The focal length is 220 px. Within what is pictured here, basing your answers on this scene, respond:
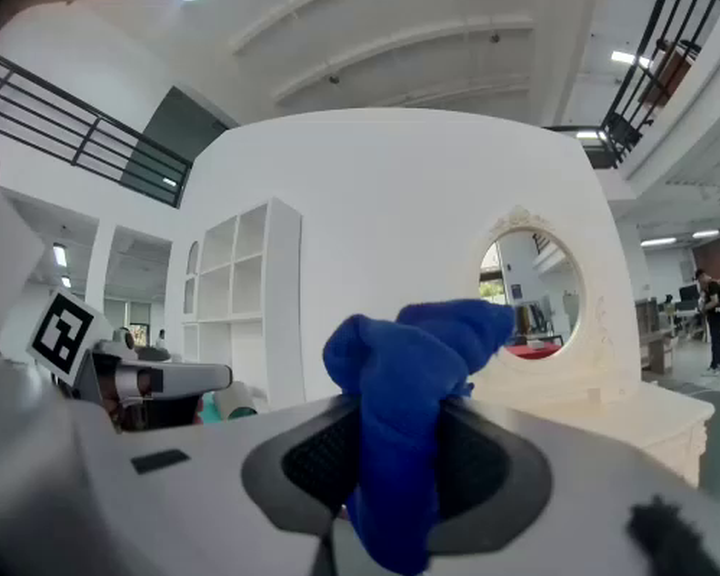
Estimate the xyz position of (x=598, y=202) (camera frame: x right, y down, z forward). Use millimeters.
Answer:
(1083, -411, 603)

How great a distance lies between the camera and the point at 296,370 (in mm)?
1169

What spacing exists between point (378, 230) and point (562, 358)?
1.030 metres

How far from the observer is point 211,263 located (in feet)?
4.615

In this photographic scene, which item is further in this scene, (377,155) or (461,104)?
(461,104)

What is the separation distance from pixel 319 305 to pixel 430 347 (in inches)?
45.04

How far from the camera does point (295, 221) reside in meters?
1.300

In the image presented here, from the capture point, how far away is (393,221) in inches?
42.19

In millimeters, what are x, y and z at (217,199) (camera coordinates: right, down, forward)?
(-1423, -841, 1931)

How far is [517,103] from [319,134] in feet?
14.524

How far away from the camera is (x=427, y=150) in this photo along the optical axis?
104.5 cm

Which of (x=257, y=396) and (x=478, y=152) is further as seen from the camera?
(x=257, y=396)

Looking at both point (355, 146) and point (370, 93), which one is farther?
point (370, 93)

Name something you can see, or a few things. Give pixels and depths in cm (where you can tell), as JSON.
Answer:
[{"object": "table", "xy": [644, 412]}, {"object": "cloth", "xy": [407, 390], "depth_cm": 8.0}]

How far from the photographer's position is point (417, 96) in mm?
3419

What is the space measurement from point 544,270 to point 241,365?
189.5 cm

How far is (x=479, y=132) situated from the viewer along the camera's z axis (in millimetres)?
927

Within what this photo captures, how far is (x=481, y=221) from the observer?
0.873 m
